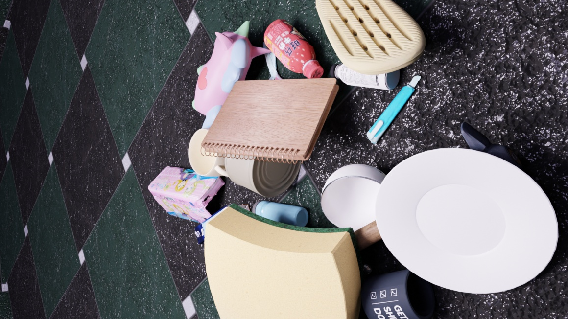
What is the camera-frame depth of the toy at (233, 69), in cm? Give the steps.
Edge pixels: (266, 48), (202, 127)
Actual span across the line of sight ≈ 20.8 cm
Span in the image = √((266 − 202)² + (127 − 48)²) = 102 px
Focal length ≈ 450 px
Distance from the camera = focal length × actual span / span in the image = 450 × 20.8 / 102 = 91.8 cm
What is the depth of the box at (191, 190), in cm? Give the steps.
Edge pixels: (150, 183), (210, 200)
Actual span across the line of sight ≈ 15.1 cm
Span in the image = √((210 − 150)² + (200 − 183)²) = 62 px
Distance from the camera = focal length × actual span / span in the image = 450 × 15.1 / 62 = 109.6 cm
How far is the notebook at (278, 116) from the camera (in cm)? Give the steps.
Edge pixels: (202, 154), (335, 79)
Actual span across the line of sight ≈ 26.1 cm
Span in the image = √((335 − 202)² + (154 − 79)²) = 153 px
Distance from the camera = focal length × actual span / span in the image = 450 × 26.1 / 153 = 76.8 cm
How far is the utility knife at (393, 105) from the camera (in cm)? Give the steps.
Edge pixels: (417, 75), (369, 140)
Actual span across the line of sight ≈ 12.4 cm
Span in the image = √((417 − 369)² + (140 − 75)²) = 81 px
Distance from the camera = focal length × actual span / span in the image = 450 × 12.4 / 81 = 68.9 cm
